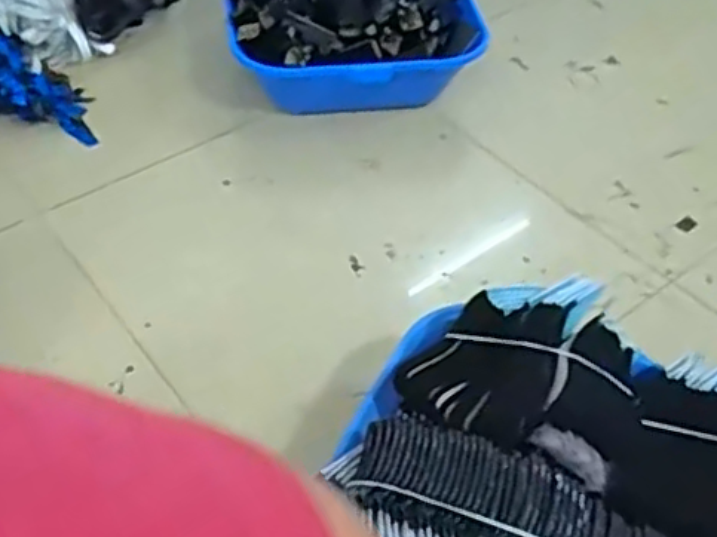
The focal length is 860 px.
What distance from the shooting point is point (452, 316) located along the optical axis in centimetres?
118.1

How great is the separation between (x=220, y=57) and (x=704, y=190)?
3.676 feet

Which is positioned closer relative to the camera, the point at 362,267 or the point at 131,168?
the point at 362,267

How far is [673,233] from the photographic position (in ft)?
5.299

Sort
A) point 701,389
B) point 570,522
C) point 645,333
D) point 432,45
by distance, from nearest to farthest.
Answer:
point 570,522, point 701,389, point 645,333, point 432,45

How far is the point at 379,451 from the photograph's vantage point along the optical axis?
0.963 m

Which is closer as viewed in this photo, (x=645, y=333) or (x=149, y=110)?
(x=645, y=333)

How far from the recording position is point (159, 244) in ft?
5.168

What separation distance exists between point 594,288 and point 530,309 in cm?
9.1

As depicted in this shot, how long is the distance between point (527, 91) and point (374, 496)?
1.232 meters

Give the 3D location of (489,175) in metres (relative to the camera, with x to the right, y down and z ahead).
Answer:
(0.256, -0.183, 1.685)

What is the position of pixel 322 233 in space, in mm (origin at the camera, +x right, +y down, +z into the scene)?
(-65, -64, 1559)

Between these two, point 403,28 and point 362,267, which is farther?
point 403,28

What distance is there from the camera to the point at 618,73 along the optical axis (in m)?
2.002

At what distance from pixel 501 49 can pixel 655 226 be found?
23.30 inches

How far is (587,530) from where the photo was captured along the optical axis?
0.885 m

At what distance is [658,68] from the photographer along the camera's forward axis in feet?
6.667

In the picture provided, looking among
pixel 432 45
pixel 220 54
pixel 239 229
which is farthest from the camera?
pixel 220 54

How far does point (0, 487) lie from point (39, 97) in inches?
69.35

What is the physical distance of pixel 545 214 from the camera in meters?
1.600

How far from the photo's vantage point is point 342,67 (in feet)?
5.413

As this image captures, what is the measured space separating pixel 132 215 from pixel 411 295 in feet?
1.835

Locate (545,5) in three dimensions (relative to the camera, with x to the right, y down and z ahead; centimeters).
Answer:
(48.5, -68.5, 220.7)
